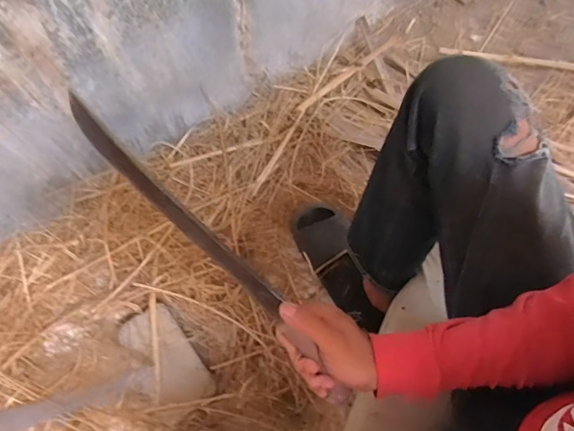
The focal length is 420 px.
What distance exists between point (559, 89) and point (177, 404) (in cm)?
115.1

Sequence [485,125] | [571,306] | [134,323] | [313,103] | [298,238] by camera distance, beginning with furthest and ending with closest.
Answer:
[313,103]
[298,238]
[134,323]
[485,125]
[571,306]

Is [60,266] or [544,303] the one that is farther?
[60,266]

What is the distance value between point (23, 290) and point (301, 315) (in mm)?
729

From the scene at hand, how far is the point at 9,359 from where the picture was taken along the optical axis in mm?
808

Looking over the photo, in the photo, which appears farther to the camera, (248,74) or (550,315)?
(248,74)

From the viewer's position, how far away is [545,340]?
39.3cm

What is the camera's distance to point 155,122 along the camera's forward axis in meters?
0.908

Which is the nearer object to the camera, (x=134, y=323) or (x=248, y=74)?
(x=134, y=323)

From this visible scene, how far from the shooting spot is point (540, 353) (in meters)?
0.395

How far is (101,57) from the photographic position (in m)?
0.727

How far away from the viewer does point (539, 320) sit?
40.0 centimetres

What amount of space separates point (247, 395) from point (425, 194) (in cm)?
50.1

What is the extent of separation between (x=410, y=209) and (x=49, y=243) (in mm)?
747

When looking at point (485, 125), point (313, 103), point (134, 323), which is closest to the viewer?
point (485, 125)

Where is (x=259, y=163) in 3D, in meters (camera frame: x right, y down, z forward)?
(-0.062, -0.119, 0.958)

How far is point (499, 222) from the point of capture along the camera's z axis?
0.489 m

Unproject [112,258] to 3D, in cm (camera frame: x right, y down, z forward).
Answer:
(-36.2, 8.9, 87.6)

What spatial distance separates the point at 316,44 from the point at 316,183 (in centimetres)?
36.5

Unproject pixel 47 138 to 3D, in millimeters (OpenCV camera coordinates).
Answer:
(-437, -140, 769)

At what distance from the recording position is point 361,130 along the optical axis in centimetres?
97.6

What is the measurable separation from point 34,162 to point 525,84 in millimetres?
1141

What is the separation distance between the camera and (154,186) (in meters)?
0.405
